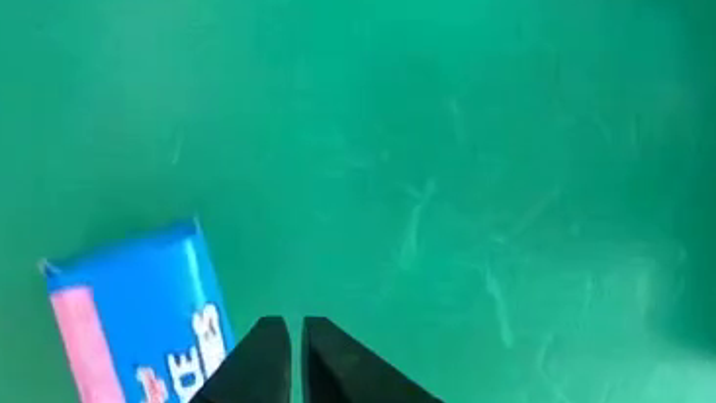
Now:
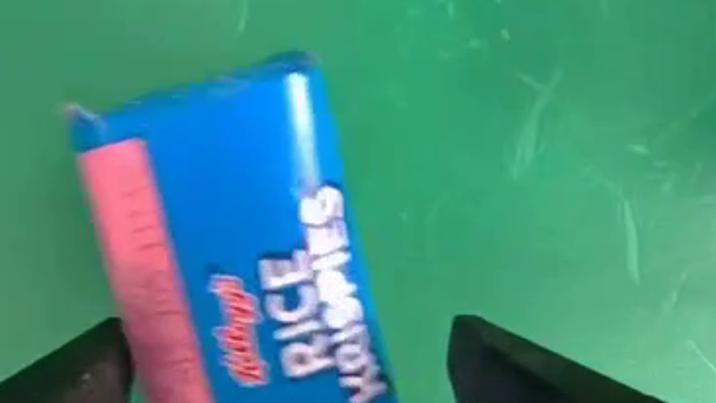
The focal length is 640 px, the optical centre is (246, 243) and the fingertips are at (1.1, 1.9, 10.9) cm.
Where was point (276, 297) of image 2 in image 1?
[179, 381]
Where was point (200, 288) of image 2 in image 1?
[129, 378]
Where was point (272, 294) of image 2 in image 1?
[177, 379]
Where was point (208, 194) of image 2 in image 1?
[132, 317]
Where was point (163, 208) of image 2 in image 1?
[102, 329]
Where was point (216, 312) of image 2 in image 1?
[141, 392]
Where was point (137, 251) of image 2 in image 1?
[87, 356]
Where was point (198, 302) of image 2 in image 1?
[128, 387]
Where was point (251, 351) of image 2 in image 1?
out of view
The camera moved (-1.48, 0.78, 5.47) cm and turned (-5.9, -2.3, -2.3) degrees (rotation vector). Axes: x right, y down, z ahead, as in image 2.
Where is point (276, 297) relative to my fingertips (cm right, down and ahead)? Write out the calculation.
Same point in image 1: (179, 381)
Lens distortion: small
Without the rotation = (179, 381) rotated by (5.9, 2.3, 2.3) degrees = (202, 311)
Disparity in x = 202 - 276 = -74 px
Pixels from centre = 202 - 246 = -44 px
Depth = (focal length × move right - pixels from centre × move ahead) / disparity = (640 × (-1.48) - (-44) × 5.47) / (-74) = (-947.2 - (-240.68)) / (-74) = -706.52 / (-74) = 9.5 cm
Right of the camera = (x - centre x) × depth / focal length = (276 - 246) × 9.5 / 640 = 0.4 cm
Down from the camera = (y - centre y) × depth / focal length = (297 - 243) × 9.5 / 640 = 0.8 cm
Offset = (right, down, depth) - fingertips = (0.4, 0.8, 9.5) - (1.1, 1.9, 10.9) = (-0.7, -1.1, -1.4) cm
If I closed now, would that point be between the fingertips? maybe
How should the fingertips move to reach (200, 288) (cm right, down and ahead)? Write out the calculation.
Same point in image 1: (129, 378)
Lens distortion: small
Without the rotation = (129, 378) rotated by (5.9, 2.3, 2.3) degrees = (153, 306)
Disparity in x = 153 - 200 = -47 px
Pixels from centre = 153 - 246 = -93 px
Depth = (focal length × move right - pixels from centre × move ahead) / disparity = (640 × (-1.48) - (-93) × 5.47) / (-47) = (-947.2 - (-508.71)) / (-47) = -438.49 / (-47) = 9.3 cm
Right of the camera = (x - centre x) × depth / focal length = (200 - 246) × 9.3 / 640 = -0.7 cm
Down from the camera = (y - centre y) × depth / focal length = (288 - 243) × 9.3 / 640 = 0.7 cm
Offset = (right, down, depth) - fingertips = (-0.7, 0.7, 9.3) - (1.1, 1.9, 10.9) = (-1.8, -1.2, -1.6) cm
If I closed now, would that point be between the fingertips? maybe
